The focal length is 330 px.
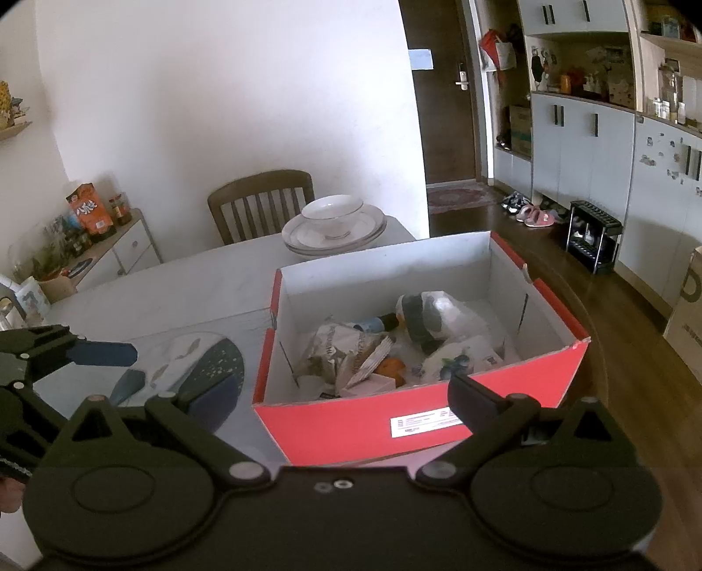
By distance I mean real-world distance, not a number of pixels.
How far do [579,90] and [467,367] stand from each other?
2.44 meters

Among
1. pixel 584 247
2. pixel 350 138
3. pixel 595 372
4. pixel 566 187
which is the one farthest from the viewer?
pixel 566 187

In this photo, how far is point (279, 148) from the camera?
3.972ft

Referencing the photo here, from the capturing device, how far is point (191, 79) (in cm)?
97.2

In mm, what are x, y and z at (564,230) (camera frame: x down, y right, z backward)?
(-513, 1619, -1970)

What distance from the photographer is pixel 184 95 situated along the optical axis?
1.00 meters

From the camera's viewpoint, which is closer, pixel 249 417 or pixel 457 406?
pixel 457 406

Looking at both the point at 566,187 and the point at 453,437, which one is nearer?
the point at 453,437

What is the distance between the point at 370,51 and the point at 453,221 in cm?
157.9

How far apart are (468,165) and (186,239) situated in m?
2.71

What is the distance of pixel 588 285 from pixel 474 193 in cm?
156.8

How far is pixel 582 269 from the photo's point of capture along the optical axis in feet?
5.26

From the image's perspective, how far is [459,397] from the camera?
0.356 ft

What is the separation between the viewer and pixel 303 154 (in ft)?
4.07

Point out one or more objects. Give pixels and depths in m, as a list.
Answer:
- bottle (377, 323): 0.399 m

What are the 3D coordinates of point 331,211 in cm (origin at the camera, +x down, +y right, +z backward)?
(-17.0, -2.6, -60.5)

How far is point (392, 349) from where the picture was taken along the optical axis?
14.86 inches

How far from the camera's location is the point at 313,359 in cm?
34.0
